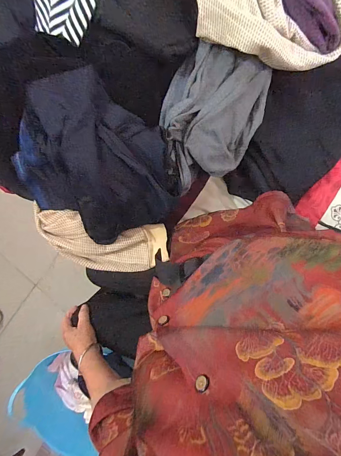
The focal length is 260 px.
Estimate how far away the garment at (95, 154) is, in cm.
45.8
